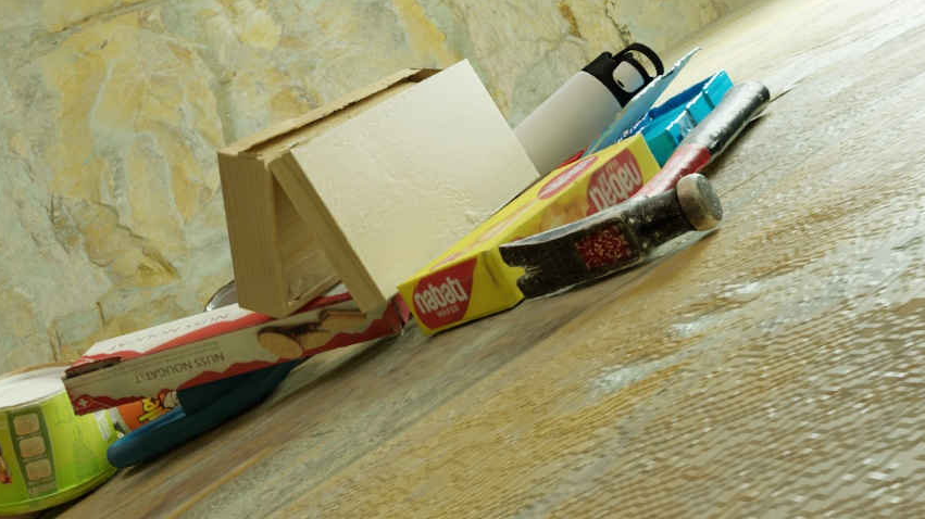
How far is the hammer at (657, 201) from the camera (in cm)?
65.5
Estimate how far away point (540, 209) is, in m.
0.671
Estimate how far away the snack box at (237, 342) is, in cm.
78.5
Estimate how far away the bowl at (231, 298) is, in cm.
96.1
